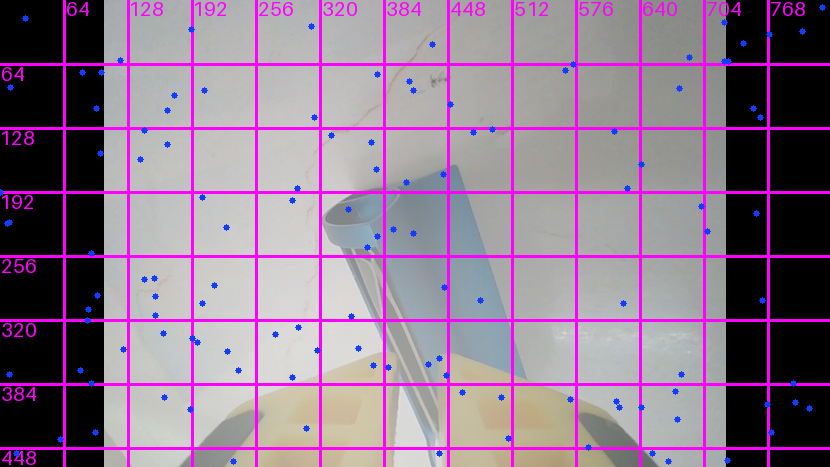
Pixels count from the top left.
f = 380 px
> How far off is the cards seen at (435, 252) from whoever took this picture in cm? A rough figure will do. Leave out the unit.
12
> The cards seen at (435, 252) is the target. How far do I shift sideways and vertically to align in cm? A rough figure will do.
1 to the right, 1 up
